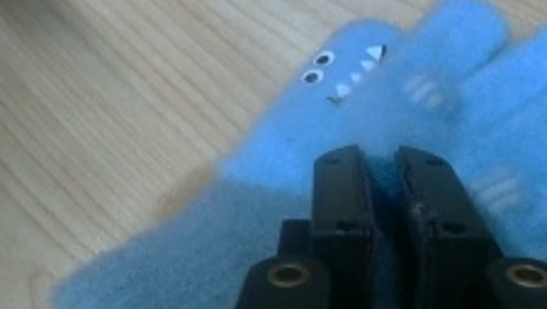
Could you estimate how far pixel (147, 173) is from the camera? 14.4 centimeters
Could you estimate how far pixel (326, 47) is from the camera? 12.6 centimeters
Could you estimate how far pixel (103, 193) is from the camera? 14.4 centimeters
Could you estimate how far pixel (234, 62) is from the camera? 15.5 centimeters
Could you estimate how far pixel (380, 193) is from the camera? 9.7 centimeters
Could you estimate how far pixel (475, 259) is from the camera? 7.1 centimeters
